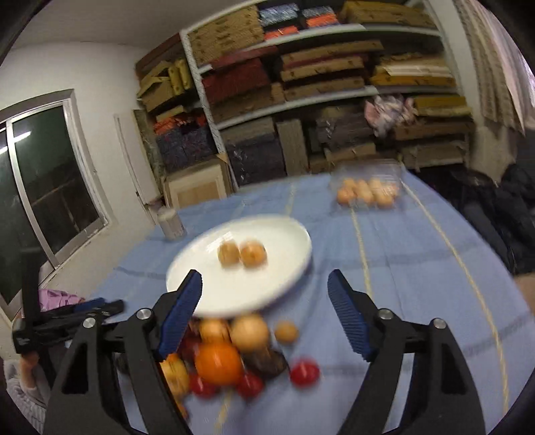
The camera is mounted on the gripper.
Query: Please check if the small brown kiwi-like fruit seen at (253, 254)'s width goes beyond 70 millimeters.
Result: No.
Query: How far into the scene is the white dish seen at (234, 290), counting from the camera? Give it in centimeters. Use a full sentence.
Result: The estimated depth of the white dish seen at (234, 290) from the camera is 30.2 centimeters.
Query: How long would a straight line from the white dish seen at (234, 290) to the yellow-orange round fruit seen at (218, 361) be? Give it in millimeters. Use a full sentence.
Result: The 3D distance between the white dish seen at (234, 290) and the yellow-orange round fruit seen at (218, 361) comes to 152 millimeters.
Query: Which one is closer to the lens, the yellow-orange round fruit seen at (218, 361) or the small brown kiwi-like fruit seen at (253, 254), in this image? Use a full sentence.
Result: Looking at the yellow-orange round fruit seen at (218, 361) and the small brown kiwi-like fruit seen at (253, 254), what sits nearer the lens is the yellow-orange round fruit.
